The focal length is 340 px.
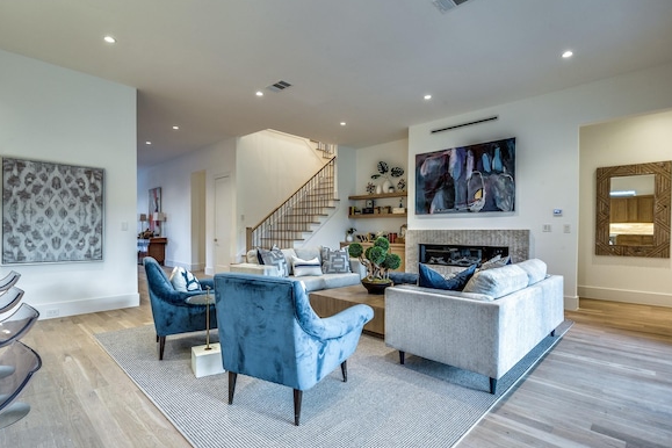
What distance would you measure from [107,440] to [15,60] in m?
4.41

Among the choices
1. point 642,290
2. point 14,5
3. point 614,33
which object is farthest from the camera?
point 642,290

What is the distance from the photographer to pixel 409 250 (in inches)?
256

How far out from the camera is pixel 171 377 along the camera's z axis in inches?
99.2

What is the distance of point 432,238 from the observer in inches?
243

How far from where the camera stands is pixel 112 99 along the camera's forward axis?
4465 mm

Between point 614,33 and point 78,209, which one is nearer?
point 614,33

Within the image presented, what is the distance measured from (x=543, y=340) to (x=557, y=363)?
64 cm

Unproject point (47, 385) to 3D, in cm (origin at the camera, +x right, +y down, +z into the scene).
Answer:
(-209, 117, 233)

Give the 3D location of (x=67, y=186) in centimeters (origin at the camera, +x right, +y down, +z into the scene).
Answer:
(-336, -47, 410)

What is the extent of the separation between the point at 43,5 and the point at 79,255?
2.74 meters

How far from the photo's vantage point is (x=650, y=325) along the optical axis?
415 cm

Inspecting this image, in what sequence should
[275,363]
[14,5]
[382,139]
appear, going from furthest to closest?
[382,139] → [14,5] → [275,363]

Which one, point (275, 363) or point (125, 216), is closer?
point (275, 363)

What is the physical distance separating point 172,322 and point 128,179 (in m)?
2.74

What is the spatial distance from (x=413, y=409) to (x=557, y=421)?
32.8 inches

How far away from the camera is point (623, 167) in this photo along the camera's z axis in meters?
5.51

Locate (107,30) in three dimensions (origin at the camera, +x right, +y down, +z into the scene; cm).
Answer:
(-226, -190, 328)

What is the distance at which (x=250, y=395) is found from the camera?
89.3 inches

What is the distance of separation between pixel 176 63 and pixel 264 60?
1036 millimetres

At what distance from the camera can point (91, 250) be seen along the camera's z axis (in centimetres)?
427

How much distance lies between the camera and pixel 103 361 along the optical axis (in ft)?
9.19

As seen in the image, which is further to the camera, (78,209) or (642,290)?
(642,290)
